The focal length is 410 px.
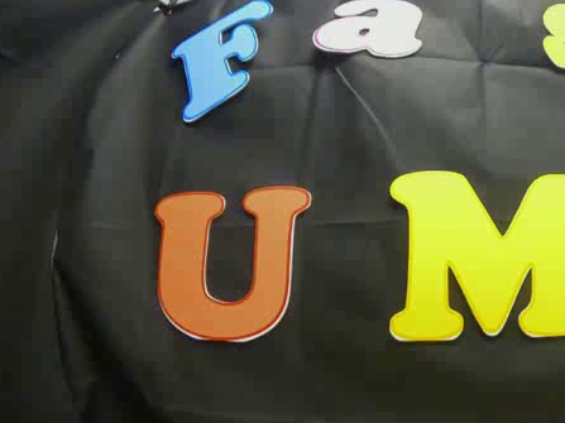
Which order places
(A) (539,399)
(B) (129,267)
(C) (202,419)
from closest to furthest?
(A) (539,399), (C) (202,419), (B) (129,267)

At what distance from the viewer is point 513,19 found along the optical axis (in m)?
0.64

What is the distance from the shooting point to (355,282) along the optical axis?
1.955ft

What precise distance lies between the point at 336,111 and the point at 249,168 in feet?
0.61

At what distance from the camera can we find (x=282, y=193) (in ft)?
2.27

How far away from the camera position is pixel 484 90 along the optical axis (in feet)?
2.02

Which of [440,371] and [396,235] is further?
[396,235]

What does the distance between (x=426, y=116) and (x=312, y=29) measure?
362 mm

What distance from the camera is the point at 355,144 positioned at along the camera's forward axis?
669mm

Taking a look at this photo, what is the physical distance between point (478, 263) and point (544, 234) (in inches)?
4.53

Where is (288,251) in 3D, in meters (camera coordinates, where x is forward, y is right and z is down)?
(0.655, 0.010, 0.073)

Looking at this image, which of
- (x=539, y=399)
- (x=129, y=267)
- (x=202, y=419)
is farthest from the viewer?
(x=129, y=267)

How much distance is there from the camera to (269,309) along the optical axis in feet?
2.10

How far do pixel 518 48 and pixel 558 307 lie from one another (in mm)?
550

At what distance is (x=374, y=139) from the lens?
0.66 meters

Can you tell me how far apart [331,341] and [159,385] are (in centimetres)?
36.2

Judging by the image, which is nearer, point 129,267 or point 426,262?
point 426,262

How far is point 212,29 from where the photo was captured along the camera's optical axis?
0.91 m

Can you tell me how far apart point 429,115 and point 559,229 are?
12.05 inches

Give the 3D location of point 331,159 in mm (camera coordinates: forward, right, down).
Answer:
(678, 78, -97)

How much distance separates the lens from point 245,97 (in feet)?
2.61

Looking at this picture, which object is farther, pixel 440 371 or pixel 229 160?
pixel 229 160

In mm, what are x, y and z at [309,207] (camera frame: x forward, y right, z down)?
(666, 43, -6)
